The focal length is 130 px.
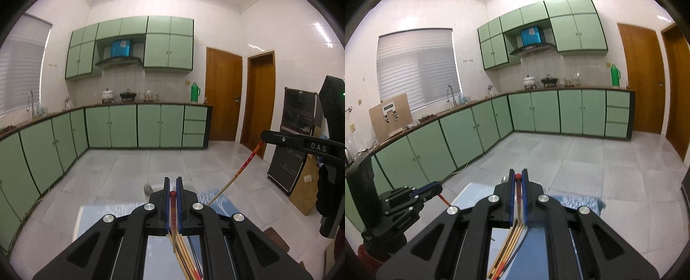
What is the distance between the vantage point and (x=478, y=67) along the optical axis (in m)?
2.307

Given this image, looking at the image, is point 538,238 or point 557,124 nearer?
point 538,238

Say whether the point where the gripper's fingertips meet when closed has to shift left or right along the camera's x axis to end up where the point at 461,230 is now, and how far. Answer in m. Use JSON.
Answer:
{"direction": "left", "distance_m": 0.034}

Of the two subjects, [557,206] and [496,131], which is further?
[496,131]

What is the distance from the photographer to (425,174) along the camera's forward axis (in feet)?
3.973

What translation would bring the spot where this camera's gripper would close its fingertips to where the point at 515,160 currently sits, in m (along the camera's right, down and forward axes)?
(-0.032, 0.222, 1.549)

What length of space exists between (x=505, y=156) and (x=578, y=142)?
3.576 ft

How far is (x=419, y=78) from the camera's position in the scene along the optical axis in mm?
1404

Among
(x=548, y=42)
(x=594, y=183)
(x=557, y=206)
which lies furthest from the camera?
(x=548, y=42)

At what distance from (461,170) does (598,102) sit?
214.2 cm

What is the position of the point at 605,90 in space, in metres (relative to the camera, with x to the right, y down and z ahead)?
(1.203, -0.695, 1.424)

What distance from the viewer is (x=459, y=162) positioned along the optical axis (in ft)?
5.294

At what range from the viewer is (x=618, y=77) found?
4.208ft

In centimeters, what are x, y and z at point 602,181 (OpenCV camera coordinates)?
(82.5, 39.6, 104.9)

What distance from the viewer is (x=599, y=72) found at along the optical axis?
1.734 meters

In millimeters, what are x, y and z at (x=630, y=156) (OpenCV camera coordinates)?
(1436, 203, 1214)

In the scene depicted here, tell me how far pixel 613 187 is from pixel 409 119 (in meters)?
2.278

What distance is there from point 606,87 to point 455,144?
85.32 inches

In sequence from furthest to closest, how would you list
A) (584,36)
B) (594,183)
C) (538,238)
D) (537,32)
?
(537,32) > (584,36) > (594,183) > (538,238)

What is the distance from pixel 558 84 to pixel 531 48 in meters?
0.754

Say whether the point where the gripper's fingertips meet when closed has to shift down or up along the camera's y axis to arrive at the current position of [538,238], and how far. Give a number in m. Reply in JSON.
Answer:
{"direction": "down", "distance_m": 0.261}

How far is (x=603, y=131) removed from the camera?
169.8cm

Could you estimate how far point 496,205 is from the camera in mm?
73

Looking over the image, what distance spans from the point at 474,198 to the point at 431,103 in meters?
1.809

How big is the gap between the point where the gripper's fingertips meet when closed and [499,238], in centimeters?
35.1

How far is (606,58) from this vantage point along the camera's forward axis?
60.63 inches
